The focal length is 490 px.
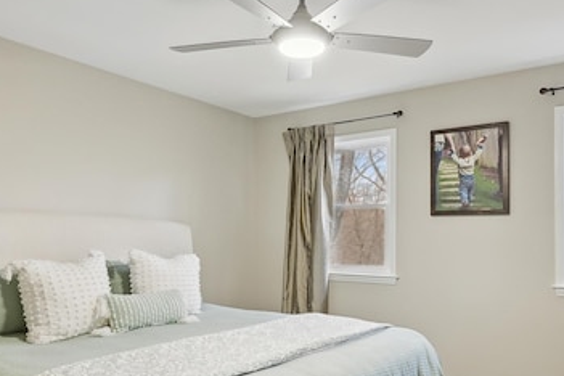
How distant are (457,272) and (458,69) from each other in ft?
4.92

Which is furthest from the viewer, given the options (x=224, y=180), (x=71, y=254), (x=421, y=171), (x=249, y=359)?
(x=224, y=180)

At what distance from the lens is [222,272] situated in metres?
4.60

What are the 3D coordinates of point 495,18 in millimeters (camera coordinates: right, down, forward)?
(1190, -927, 2799)

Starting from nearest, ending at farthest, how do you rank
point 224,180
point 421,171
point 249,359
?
point 249,359 < point 421,171 < point 224,180

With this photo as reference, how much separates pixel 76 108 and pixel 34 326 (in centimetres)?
166

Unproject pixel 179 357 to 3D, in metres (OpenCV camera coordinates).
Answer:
(-0.46, 0.75, 2.11)

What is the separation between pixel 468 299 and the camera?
3604mm

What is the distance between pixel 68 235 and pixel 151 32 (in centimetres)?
142

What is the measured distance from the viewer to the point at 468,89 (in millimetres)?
3783

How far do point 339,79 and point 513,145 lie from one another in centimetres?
138

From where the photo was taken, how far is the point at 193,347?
2280 millimetres

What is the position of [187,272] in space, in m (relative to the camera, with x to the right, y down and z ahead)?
(-0.66, 0.60, 3.38)

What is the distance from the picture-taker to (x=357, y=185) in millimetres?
4408

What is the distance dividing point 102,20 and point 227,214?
2.20 m

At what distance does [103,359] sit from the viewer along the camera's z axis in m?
2.06

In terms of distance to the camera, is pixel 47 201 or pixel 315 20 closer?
pixel 315 20

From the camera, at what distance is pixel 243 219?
4876 mm

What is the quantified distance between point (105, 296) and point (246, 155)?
245 centimetres

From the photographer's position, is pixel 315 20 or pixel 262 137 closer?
pixel 315 20

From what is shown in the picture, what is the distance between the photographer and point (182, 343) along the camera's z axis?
237cm

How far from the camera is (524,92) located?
352 centimetres
